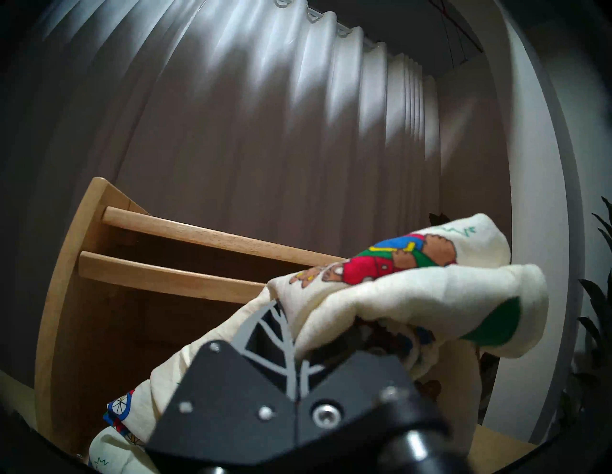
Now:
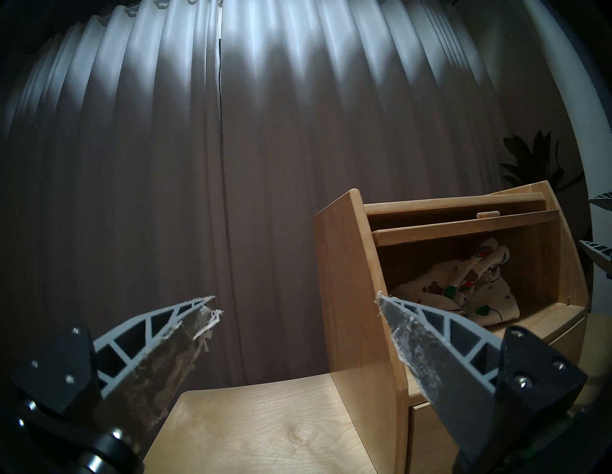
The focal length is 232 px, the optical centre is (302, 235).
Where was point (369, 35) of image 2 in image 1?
[339, 75]
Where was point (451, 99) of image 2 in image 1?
[393, 163]
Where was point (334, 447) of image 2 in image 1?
out of view
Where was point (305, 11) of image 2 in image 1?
[287, 27]
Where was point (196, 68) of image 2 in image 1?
[153, 38]
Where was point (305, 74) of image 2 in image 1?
[259, 85]
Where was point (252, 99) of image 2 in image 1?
[193, 86]
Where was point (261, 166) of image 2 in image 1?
[171, 156]
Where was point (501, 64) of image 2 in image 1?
[457, 145]
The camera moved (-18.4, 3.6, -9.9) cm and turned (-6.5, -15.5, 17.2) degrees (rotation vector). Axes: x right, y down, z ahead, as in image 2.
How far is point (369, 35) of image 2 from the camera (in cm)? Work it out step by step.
Match in image 1: (339, 75)
Lens distortion: too large to triangulate
Estimated depth ≈ 129.4 cm
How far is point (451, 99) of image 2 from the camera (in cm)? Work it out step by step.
Match in image 1: (393, 163)
Lens distortion: too large to triangulate
Estimated depth ≈ 128.5 cm
